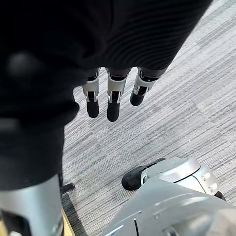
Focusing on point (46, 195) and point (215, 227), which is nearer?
point (46, 195)

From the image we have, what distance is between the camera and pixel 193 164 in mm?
266

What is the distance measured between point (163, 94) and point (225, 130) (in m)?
0.221

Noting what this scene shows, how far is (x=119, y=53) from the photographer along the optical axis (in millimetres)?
71

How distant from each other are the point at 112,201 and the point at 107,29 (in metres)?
0.582

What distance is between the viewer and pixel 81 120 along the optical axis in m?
0.613

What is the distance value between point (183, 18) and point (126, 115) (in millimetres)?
519

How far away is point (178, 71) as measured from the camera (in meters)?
0.568

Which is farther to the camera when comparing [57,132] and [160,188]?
[160,188]

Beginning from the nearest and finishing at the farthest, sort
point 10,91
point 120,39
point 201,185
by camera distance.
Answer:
1. point 10,91
2. point 120,39
3. point 201,185

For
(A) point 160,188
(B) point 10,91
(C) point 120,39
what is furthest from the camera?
(A) point 160,188

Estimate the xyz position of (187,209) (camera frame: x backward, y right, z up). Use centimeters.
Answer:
(-11.4, 5.2, -6.8)

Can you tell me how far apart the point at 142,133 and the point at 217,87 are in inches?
11.25

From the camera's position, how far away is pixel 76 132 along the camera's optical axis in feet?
1.994

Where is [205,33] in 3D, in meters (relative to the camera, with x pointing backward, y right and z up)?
(-0.573, 0.311, 0.302)

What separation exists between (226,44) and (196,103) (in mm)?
226

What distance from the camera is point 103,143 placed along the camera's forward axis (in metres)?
0.576

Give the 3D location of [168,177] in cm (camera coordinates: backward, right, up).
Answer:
(-25.3, 8.2, -9.9)

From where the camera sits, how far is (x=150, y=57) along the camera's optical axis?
8.0 centimetres

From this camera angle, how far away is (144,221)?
114mm

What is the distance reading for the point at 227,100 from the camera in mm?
519

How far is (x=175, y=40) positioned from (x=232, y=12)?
0.706m

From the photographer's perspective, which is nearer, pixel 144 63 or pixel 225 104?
pixel 144 63
